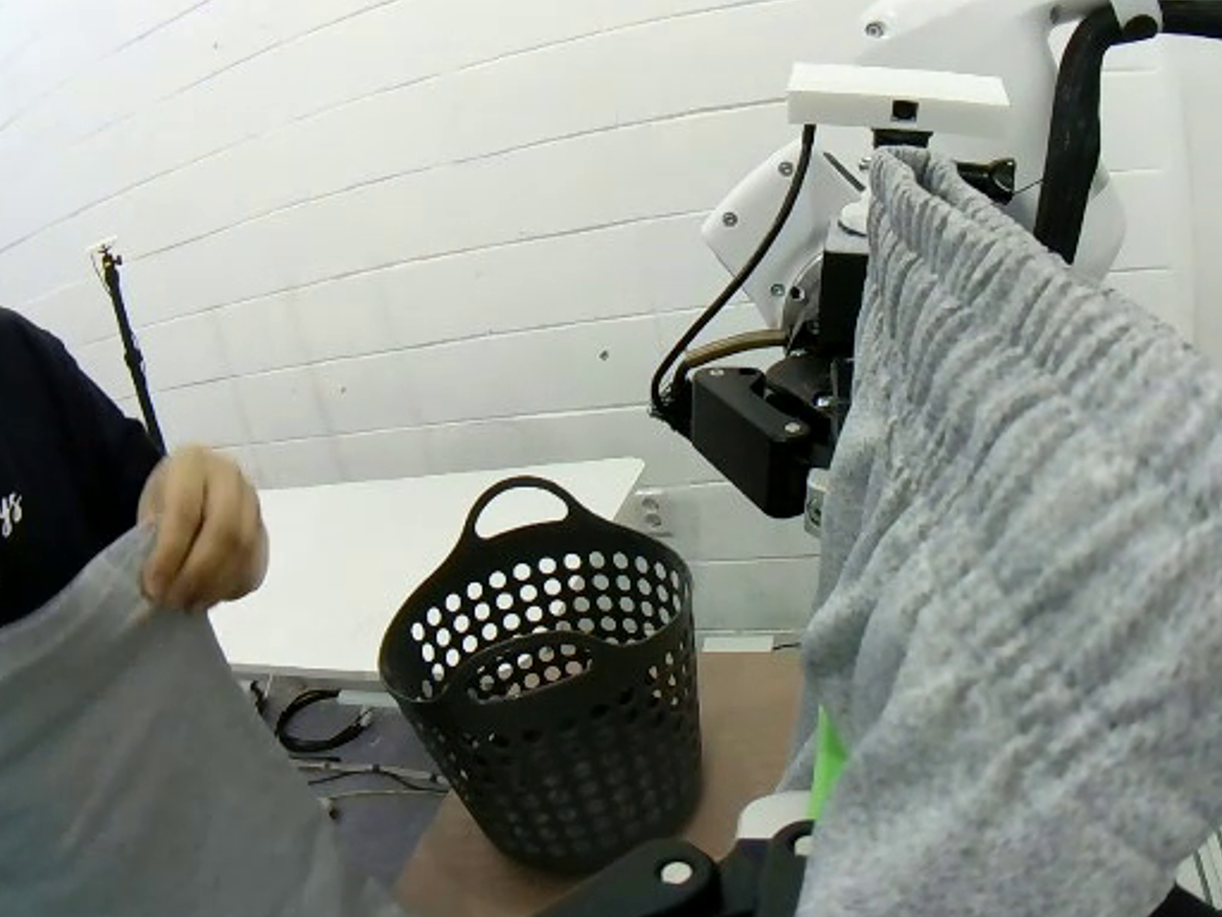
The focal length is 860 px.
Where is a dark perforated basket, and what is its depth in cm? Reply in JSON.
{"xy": [566, 696], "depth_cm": 52.8}
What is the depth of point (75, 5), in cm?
164.2
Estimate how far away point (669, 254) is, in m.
1.74
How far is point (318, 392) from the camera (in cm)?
199.2
